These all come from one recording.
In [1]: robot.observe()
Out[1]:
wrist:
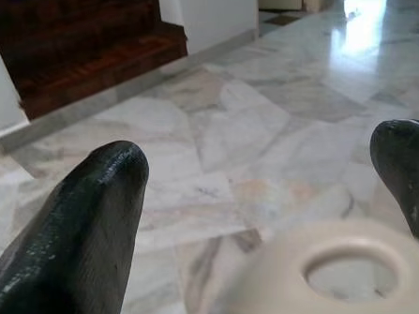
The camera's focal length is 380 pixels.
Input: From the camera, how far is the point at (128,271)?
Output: 3.4 inches.
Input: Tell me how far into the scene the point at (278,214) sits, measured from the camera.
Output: 42.7 inches.
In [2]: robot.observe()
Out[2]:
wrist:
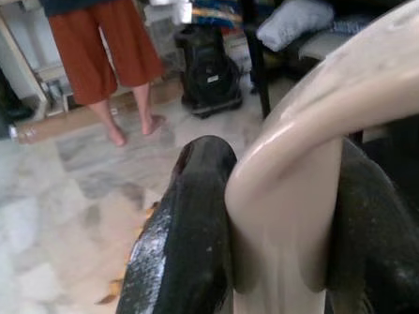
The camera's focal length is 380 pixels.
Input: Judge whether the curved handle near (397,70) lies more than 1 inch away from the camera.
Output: Yes.
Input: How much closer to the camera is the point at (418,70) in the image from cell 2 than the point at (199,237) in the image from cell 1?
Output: 38.9 inches.
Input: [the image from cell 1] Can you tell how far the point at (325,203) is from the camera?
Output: 42.9 inches.
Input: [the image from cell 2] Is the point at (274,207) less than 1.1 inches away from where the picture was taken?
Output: No.
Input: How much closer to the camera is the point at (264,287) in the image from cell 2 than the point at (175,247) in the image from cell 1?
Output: 37.8 inches.
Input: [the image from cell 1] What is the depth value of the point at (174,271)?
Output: 38.3 inches.
